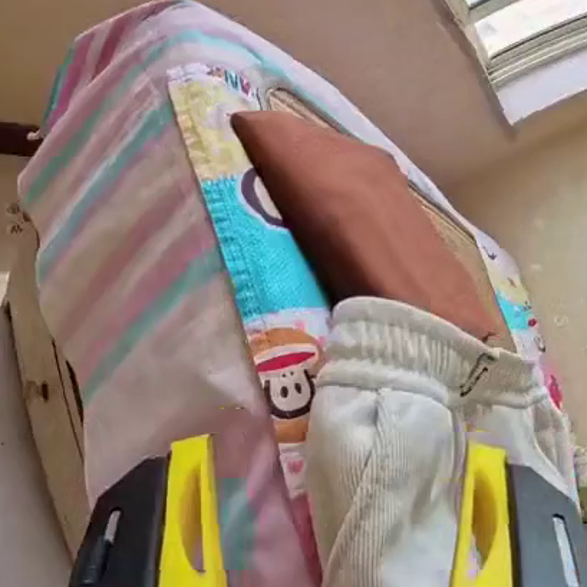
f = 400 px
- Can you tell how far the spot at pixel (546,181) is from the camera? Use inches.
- 62.4 inches
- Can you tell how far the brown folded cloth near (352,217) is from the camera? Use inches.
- 12.7 inches
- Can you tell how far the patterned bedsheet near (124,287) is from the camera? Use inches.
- 13.6 inches
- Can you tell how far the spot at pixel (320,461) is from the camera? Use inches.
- 8.3 inches
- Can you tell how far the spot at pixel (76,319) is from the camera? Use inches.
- 15.5 inches
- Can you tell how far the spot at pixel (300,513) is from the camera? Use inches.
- 8.6 inches
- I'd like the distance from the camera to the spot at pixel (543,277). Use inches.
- 60.9 inches
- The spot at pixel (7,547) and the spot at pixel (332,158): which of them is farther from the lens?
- the spot at pixel (7,547)
